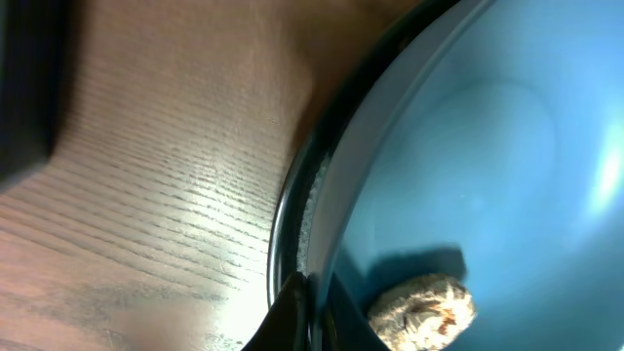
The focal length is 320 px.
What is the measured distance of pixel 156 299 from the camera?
0.631 feet

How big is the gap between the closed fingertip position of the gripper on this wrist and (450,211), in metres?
0.076

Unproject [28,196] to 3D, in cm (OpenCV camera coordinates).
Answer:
(-15.5, 1.1, 17.0)

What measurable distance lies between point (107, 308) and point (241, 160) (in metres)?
0.126

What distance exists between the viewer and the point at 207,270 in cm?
19.0

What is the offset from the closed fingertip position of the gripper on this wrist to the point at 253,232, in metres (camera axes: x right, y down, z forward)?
(-0.035, -0.001, 0.090)

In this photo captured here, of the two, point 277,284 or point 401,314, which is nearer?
point 401,314

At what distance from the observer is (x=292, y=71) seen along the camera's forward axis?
16.4cm

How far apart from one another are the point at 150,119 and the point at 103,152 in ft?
0.103

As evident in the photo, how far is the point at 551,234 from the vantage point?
0.153 metres

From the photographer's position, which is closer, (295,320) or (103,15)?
(295,320)

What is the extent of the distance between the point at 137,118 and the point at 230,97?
0.050 m

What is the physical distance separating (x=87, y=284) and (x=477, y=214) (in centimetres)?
21.8

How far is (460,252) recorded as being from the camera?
0.469 feet

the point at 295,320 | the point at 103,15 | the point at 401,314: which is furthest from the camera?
the point at 103,15

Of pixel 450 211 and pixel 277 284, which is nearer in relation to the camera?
pixel 450 211

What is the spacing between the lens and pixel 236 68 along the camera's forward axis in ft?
0.529

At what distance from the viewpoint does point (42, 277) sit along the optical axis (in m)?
0.183

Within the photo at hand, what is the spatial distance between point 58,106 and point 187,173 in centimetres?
7.0

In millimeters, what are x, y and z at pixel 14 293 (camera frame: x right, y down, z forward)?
(-176, 69, 184)

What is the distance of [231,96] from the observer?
0.165 m

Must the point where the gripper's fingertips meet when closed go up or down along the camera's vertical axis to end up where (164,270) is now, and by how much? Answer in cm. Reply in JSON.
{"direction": "down", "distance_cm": 2.3}

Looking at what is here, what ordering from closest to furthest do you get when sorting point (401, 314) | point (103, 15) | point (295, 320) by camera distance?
point (295, 320)
point (401, 314)
point (103, 15)

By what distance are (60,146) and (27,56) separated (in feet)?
0.174

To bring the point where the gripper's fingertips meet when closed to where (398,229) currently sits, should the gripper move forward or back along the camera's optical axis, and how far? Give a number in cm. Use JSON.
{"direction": "forward", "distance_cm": 3.4}

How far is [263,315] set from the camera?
0.201 m

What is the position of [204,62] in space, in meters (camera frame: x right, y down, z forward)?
(-0.056, -0.057, 0.159)
